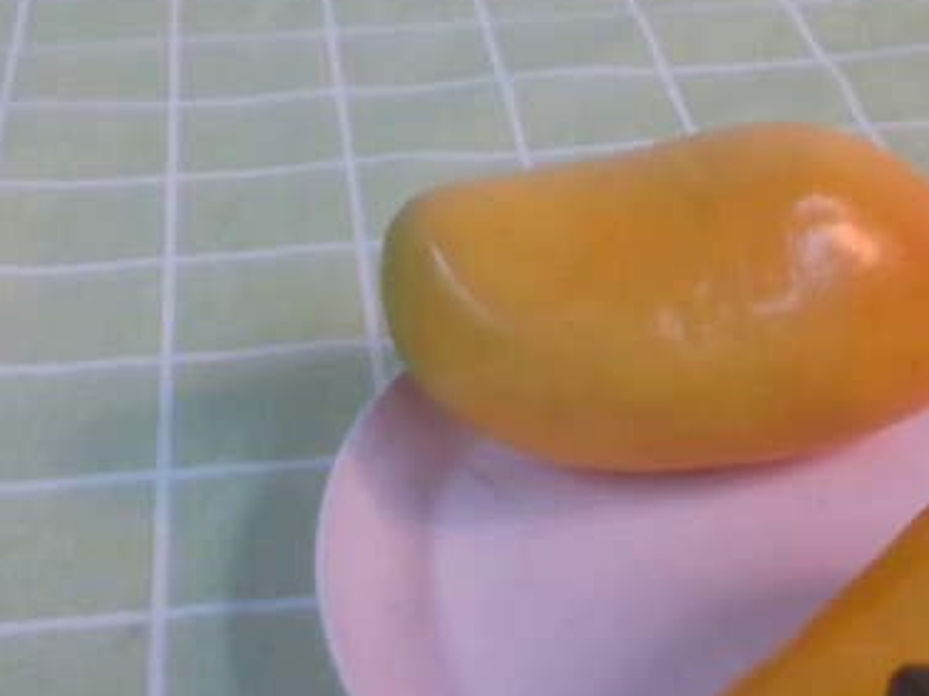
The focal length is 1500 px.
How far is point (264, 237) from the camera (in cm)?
38.0
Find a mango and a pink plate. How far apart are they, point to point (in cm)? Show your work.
Mango: at (741, 292), depth ≈ 26.5 cm
Pink plate: at (537, 620), depth ≈ 28.0 cm
Offset across the image ≈ 6.9 cm
Depth offset = 28.0 - 26.5 = 1.5 cm
Total distance = √(offset across the image² + depth offset²) = √(6.9² + 1.5²) = 7.1 cm
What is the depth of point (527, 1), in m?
0.476
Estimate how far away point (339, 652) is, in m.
0.251
